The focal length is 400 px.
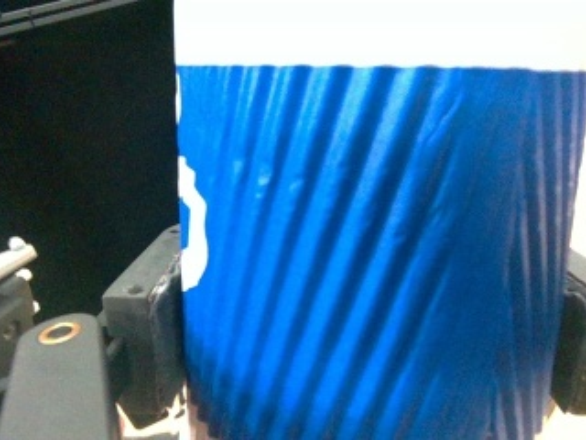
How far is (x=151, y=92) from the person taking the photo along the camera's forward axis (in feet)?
3.535

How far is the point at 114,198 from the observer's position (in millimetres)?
1062

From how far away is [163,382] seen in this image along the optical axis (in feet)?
0.241

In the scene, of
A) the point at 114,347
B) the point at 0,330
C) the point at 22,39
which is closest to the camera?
the point at 114,347

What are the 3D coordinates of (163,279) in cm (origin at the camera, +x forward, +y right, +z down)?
(7.3, -2.3, 1.1)

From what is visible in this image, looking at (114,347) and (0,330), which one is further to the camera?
(0,330)

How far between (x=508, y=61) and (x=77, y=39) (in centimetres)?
112.2

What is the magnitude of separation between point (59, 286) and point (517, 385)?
1.133 meters

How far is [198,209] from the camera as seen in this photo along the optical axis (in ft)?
0.198

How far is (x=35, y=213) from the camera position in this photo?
0.956m

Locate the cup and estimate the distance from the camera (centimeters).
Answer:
(376, 239), 5.0 centimeters

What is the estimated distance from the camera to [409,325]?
0.171 ft

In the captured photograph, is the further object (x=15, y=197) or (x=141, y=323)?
(x=15, y=197)

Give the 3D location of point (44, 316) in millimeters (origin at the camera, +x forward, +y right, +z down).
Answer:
(988, -597, 232)

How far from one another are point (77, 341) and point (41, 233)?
3.487ft

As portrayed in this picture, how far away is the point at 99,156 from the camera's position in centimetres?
102.6

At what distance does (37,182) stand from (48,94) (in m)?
0.204

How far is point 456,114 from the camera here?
4.5 centimetres
